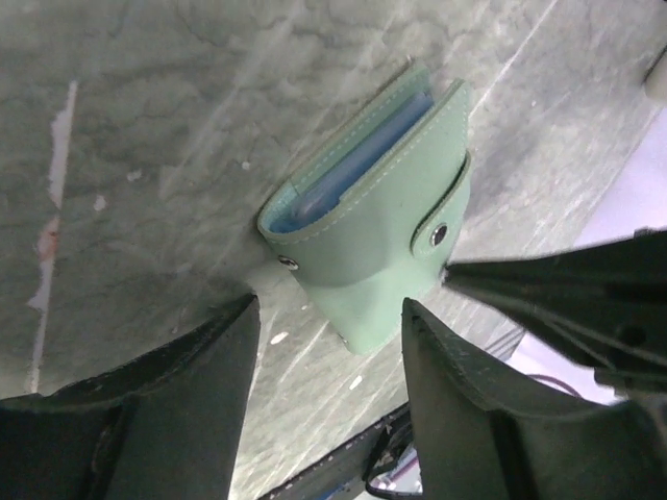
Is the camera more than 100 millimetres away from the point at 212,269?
Yes
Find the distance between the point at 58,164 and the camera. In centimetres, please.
8.6 centimetres
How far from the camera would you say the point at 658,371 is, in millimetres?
161 millimetres
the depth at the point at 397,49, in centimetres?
13.3 centimetres
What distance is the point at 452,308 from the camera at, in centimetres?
33.1 centimetres
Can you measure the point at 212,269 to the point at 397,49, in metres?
0.085 metres
